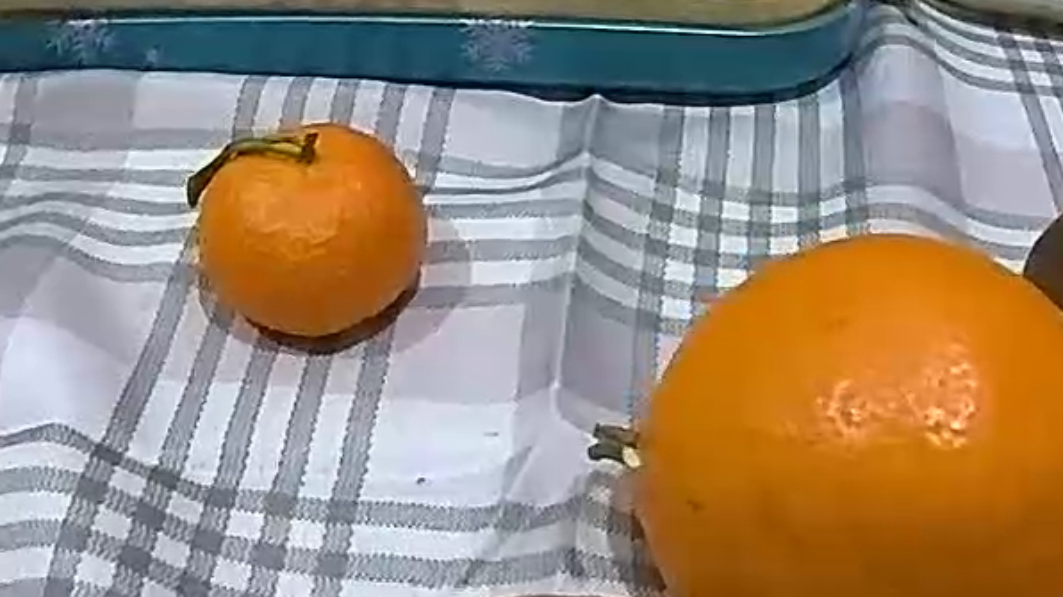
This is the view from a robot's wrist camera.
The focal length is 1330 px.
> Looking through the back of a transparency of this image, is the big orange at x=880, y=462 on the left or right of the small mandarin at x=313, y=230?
left
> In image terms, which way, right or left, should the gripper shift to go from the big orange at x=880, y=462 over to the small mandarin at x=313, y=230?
left
